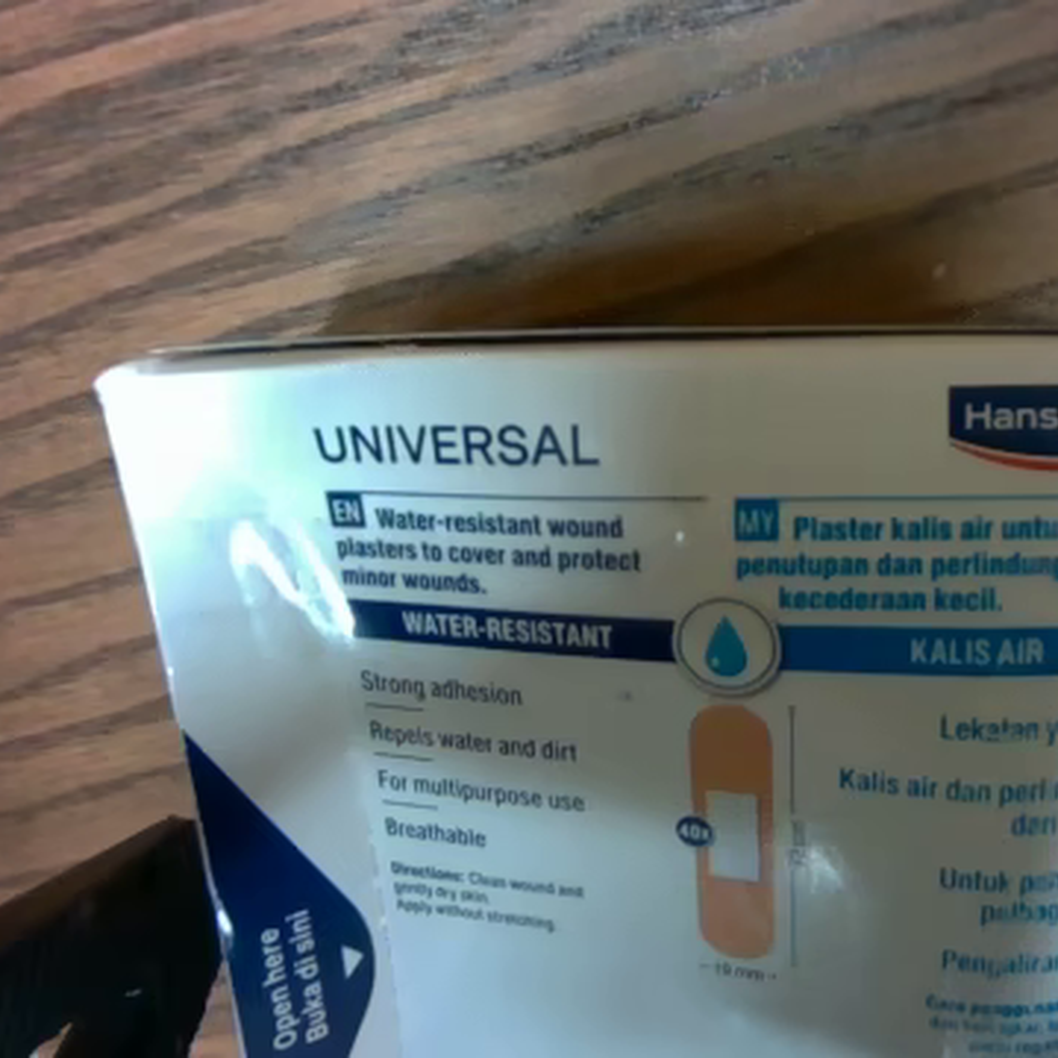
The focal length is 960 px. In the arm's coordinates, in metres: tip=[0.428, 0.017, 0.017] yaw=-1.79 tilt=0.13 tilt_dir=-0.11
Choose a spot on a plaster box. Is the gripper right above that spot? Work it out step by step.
Plaster box: at (674, 677)
Where the gripper would land: (662, 875)
Gap right in the picture ≈ 0.001 m
Gap up in the picture ≈ 0.029 m
Picture right, in the arm's axes = (cos(yaw), sin(yaw)) = (cos(-1.79), sin(-1.79)) = (-0.217, -0.976)
Picture up, in the arm's axes = (-sin(yaw), cos(yaw)) = (0.976, -0.217)
Move = gap right · picture right + gap up · picture up = 0.001 · (-0.217, -0.976) + 0.029 · (0.976, -0.217) = (0.028, -0.007) m
New position = tip + move = (0.428, 0.017) + (0.028, -0.007) = (0.456, 0.010) m
Length of the move = √(0.028² + (-0.007)²) = 0.029 m
Lined up (within 0.02 m)? 0.029 ≥ 0.02, so no
